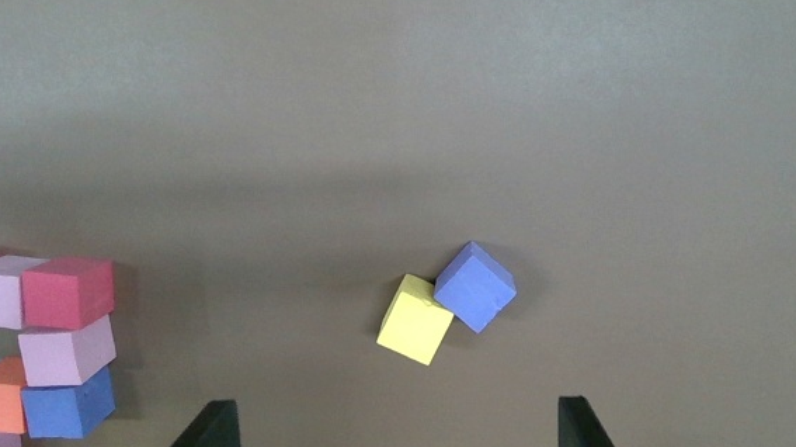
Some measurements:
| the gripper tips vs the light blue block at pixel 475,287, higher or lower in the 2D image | Lower |
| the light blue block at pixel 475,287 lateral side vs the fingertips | Right |
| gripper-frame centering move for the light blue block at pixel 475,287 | Right: 5.3 centimeters and down: 6.0 centimeters |
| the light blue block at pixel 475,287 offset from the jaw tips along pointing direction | 36.7 centimeters |
